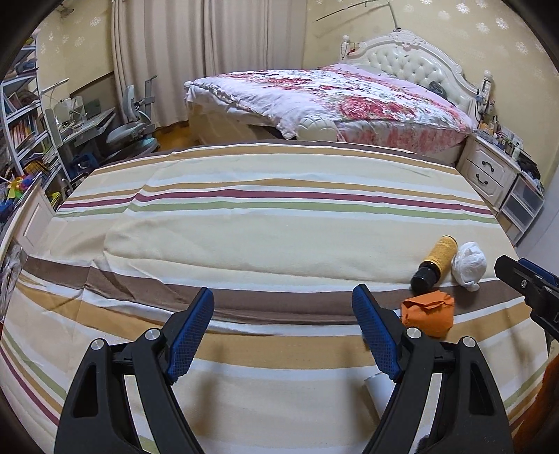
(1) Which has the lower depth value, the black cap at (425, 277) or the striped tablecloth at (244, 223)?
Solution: black cap
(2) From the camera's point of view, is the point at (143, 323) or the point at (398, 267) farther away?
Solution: point at (398, 267)
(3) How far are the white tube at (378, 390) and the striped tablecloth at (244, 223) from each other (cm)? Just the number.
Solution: 18.2
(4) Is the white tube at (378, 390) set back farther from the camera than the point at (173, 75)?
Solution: No
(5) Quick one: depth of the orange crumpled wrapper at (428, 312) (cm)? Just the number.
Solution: 12.0
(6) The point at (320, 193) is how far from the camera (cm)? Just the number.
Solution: 23.7
